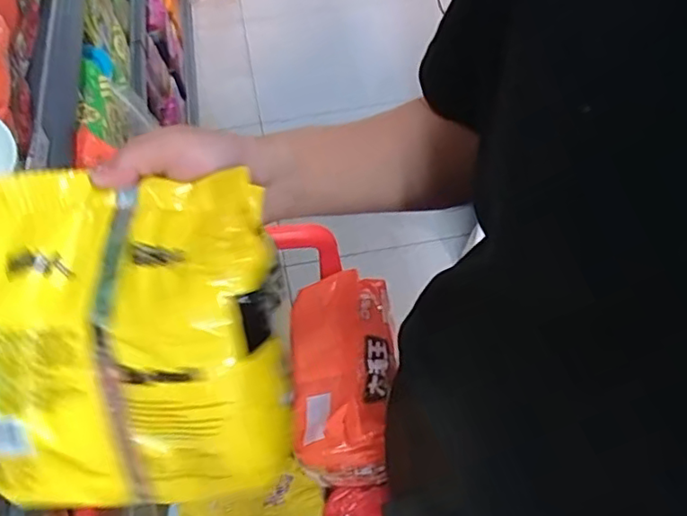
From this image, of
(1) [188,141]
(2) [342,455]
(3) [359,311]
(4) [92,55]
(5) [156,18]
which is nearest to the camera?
(1) [188,141]

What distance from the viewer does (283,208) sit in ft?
1.352

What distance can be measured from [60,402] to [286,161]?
202mm

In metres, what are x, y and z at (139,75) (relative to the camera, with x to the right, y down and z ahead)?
(-0.480, -0.428, 1.380)

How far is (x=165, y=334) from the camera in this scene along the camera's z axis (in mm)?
327

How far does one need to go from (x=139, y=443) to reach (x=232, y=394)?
6.7cm

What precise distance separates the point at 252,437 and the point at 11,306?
0.162 metres

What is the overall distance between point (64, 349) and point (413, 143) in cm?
26.6

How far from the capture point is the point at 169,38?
5.740 feet

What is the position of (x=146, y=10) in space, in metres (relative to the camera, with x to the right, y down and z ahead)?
(-0.540, -0.680, 1.611)

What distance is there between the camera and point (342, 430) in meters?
0.631

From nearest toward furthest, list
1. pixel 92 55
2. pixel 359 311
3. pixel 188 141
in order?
pixel 188 141
pixel 359 311
pixel 92 55

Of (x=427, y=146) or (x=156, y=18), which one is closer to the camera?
(x=427, y=146)

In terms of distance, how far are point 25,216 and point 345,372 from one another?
39.8cm

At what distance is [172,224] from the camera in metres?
0.355

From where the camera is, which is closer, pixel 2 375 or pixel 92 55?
pixel 2 375

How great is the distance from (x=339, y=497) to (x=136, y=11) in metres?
1.327

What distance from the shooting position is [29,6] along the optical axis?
2.898 ft

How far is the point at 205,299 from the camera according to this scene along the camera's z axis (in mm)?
325

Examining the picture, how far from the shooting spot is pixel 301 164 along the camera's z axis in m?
0.399

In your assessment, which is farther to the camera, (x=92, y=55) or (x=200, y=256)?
(x=92, y=55)

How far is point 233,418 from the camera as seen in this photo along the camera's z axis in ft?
1.153

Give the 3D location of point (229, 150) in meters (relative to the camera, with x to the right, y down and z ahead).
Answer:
(-0.073, -0.068, 0.375)
